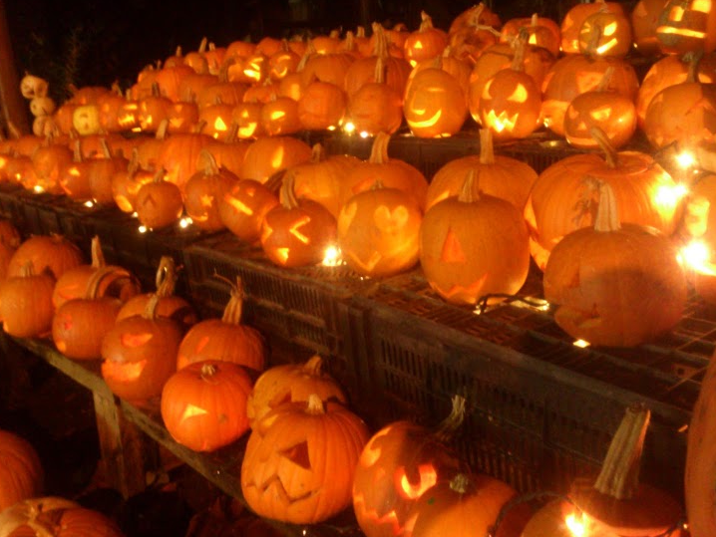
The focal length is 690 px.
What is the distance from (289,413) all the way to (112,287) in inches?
59.9

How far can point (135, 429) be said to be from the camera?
108 inches

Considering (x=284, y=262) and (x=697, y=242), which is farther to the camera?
(x=284, y=262)

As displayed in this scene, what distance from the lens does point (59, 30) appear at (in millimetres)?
8895

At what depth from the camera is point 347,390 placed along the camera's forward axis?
81.8 inches

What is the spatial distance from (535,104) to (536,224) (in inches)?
38.3

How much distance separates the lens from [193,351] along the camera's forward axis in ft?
7.58

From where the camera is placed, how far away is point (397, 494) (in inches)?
61.0

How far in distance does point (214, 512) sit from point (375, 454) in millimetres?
1319

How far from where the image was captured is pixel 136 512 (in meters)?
2.64

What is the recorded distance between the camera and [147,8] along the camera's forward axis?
9.90m

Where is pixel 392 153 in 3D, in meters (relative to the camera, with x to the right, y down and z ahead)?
(0.15, -0.50, 3.00)

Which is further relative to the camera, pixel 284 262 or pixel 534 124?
pixel 534 124

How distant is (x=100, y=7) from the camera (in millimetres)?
9370

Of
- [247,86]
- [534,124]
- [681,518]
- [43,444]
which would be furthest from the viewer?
[247,86]

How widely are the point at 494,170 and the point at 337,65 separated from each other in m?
1.98

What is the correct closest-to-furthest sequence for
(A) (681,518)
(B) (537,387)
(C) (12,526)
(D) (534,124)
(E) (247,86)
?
(A) (681,518)
(B) (537,387)
(C) (12,526)
(D) (534,124)
(E) (247,86)

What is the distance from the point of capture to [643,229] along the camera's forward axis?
4.70ft

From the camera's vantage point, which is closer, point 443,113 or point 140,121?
point 443,113

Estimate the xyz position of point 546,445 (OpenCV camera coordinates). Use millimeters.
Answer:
(404, 379, 1475)

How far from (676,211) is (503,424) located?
0.68 m

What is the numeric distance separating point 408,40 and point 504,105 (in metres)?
1.52

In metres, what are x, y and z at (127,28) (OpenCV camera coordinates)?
(-3.18, -3.32, 9.56)
